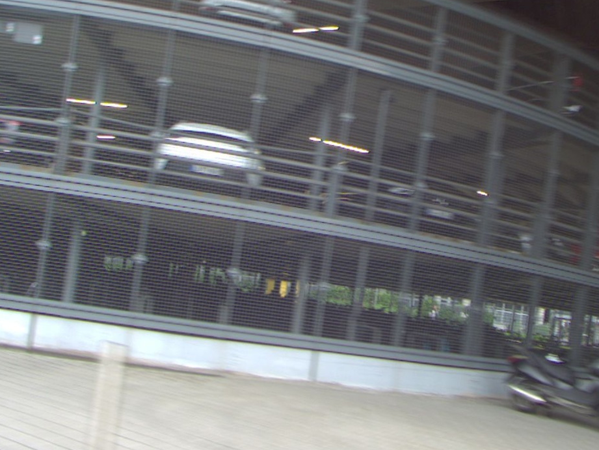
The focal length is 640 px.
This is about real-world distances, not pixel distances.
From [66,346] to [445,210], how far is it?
6447mm

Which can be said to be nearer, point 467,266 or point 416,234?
point 416,234

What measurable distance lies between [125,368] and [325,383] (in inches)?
122

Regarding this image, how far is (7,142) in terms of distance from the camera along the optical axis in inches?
426

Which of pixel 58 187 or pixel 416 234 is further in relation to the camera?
pixel 416 234

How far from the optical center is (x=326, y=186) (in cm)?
1037

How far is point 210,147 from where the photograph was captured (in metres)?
10.1

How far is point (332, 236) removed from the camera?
10327 mm

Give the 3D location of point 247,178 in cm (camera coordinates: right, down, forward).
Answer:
(-80, -68, 993)

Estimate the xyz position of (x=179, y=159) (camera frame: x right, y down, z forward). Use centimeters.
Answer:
(-186, -97, 1009)

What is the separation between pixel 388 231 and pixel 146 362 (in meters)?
4.27

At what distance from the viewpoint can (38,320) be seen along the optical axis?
9455 millimetres

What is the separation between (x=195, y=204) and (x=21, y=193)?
332 cm

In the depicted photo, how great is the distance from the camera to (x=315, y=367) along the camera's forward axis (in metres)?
9.90

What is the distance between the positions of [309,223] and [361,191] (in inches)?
44.3

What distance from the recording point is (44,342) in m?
9.42

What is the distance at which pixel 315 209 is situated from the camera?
11360 mm

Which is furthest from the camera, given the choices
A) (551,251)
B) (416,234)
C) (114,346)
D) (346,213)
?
(551,251)

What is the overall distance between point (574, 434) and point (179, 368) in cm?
569

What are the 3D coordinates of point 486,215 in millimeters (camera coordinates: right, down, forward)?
(3229, -156, 11118)

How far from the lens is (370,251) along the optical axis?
12.5 meters

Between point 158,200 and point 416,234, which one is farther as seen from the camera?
point 416,234

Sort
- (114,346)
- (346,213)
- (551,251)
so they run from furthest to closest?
(551,251) > (346,213) > (114,346)
